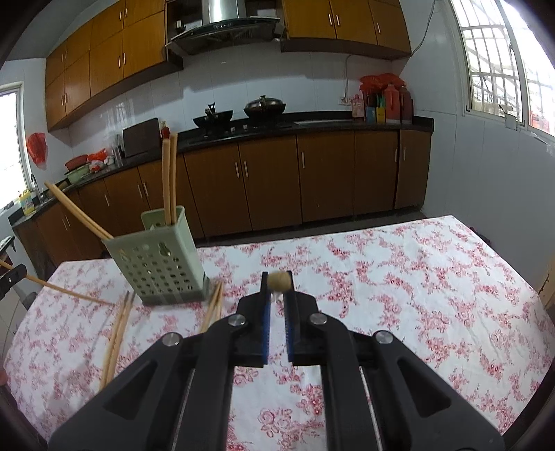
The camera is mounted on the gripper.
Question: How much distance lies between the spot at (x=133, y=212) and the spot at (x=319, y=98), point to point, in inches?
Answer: 71.6in.

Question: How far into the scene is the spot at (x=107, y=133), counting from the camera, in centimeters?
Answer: 149.6cm.

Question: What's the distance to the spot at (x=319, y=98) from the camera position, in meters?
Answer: 1.603m.

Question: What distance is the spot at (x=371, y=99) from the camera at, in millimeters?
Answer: 1511mm.

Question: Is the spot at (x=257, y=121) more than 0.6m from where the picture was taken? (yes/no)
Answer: Yes.

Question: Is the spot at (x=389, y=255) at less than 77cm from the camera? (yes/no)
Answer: Yes.

